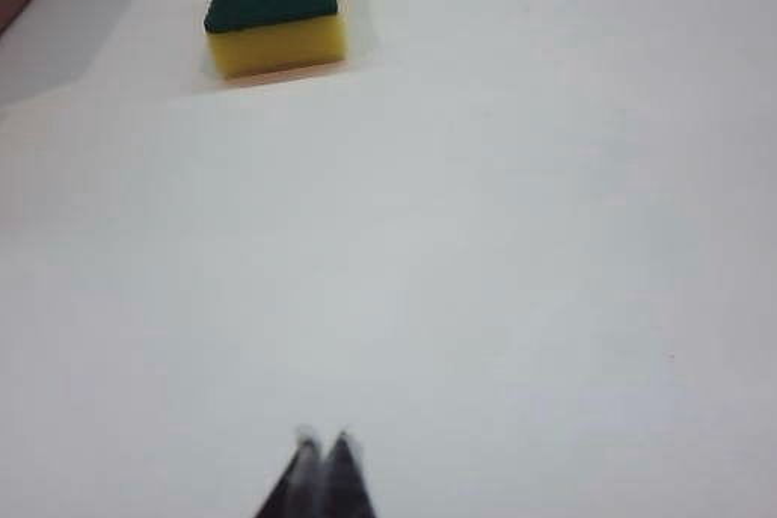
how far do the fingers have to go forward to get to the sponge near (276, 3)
approx. 293 mm
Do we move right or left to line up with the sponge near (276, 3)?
left
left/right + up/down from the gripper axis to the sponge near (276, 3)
left by 59 mm; down by 29 mm
